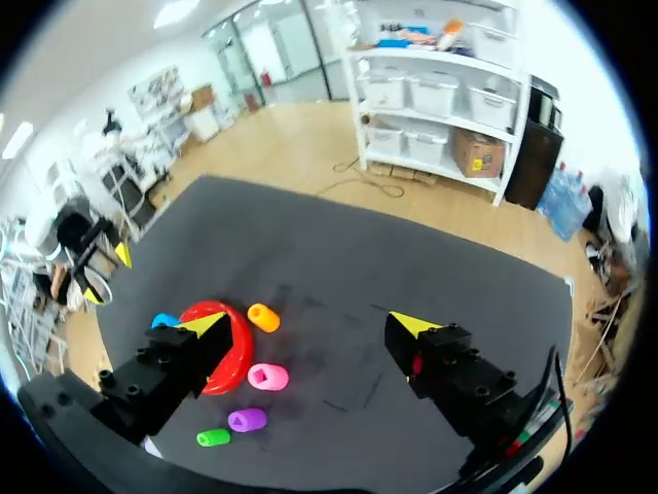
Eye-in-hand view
In this picture, how far from the camera is the spot at 297,138? About 2.20 m from the camera.
Please estimate how far the spot at 329,188 lies from the spot at 286,155. About 0.74 m, straight-line.
The spot at 223,225 or the spot at 445,188: which one is farther away from the camera? It's the spot at 445,188.
dist the spot at 297,138 to the spot at 276,150? My estimate is 0.29 m.
What's the range from the camera to the spot at 329,188? Roughly 1.56 m from the viewpoint.
Of the spot at 479,278 and the spot at 276,150, which has the smaller depth? The spot at 479,278 is in front.
how about the spot at 286,155, is it farther than 1 m from the camera
True or false? true
